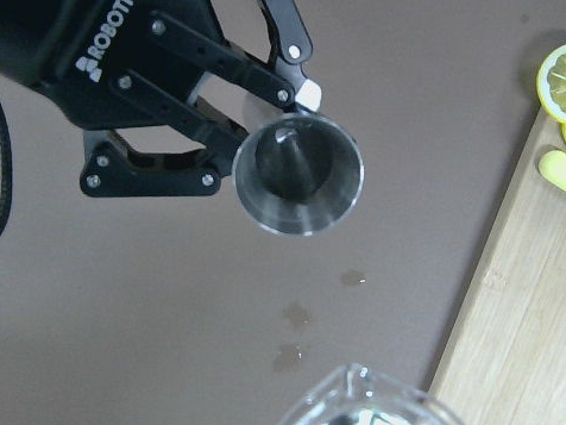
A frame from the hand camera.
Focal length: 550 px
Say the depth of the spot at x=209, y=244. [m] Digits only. 0.423
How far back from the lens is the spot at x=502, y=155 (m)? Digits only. 0.406
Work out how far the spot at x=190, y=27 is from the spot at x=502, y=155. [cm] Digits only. 28.5
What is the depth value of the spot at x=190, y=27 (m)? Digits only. 0.204
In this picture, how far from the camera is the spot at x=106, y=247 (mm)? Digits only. 425
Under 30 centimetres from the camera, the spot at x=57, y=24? Yes.
